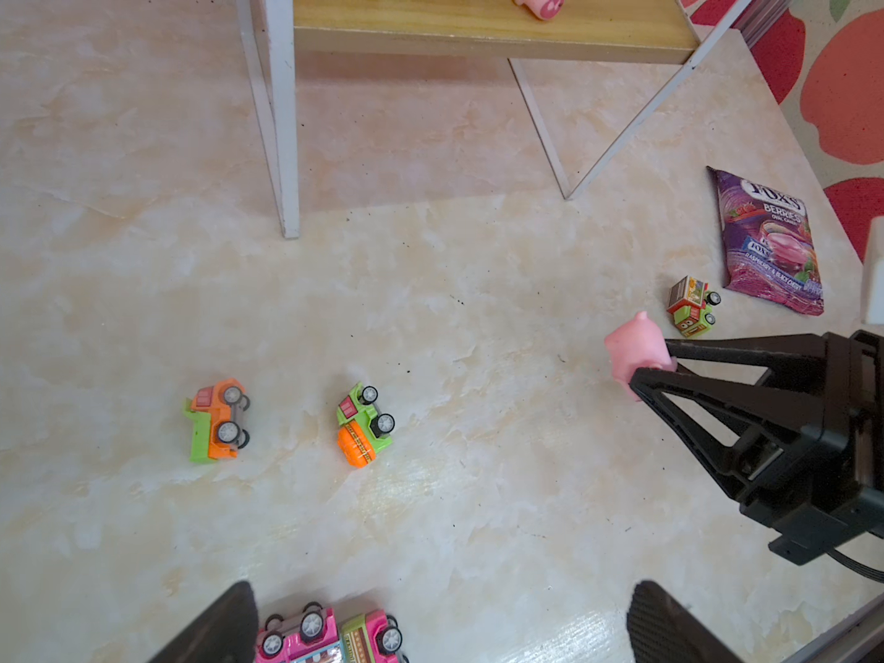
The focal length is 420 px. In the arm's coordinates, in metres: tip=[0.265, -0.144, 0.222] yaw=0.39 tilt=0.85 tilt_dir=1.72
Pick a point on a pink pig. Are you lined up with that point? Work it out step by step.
Pink pig: pixel (634, 346)
Where the gripper would land if lowered vertically: (363, 552)
Offset right in the picture ≈ 0.135 m
Offset up in the picture ≈ 0.104 m
Picture right, in the arm's axes = (cos(yaw), sin(yaw)) = (cos(0.39), sin(0.39)) = (0.925, 0.380)
Picture up, in the arm's axes = (-sin(yaw), cos(yaw)) = (-0.380, 0.925)
Move = offset right × picture right + offset up × picture up = 0.135 × (0.925, 0.380) + 0.104 × (-0.380, 0.925) = (0.085, 0.147) m
Target = tip + move = (0.265, -0.144) + (0.085, 0.147) = (0.350, 0.003) m
Distance to move = √(0.085² + 0.147²) = 0.170 m
Lined up (within 0.02 m)? 0.170 ≥ 0.02, so no
